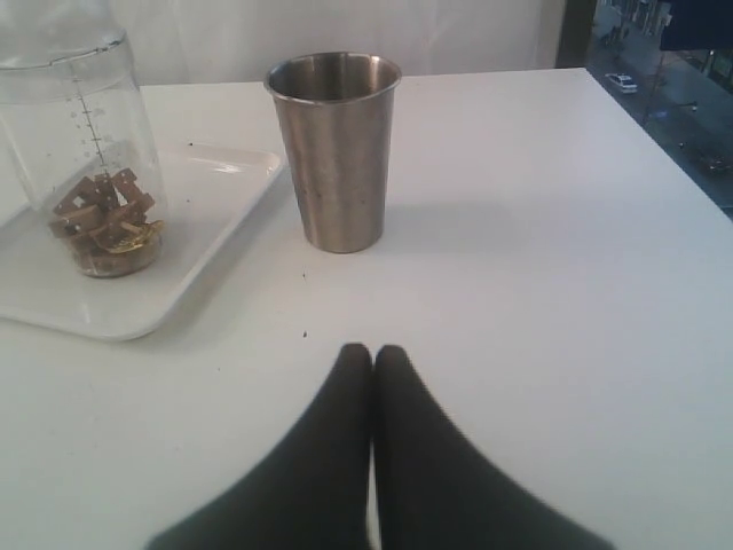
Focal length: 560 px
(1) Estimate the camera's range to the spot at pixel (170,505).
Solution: 26.1 centimeters
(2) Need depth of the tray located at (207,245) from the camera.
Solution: 42.8 centimeters
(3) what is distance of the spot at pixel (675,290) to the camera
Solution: 37.1 centimeters
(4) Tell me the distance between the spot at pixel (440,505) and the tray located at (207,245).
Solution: 38.9 centimeters
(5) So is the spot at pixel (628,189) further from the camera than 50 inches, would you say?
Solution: Nope
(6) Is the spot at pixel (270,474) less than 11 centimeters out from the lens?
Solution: Yep
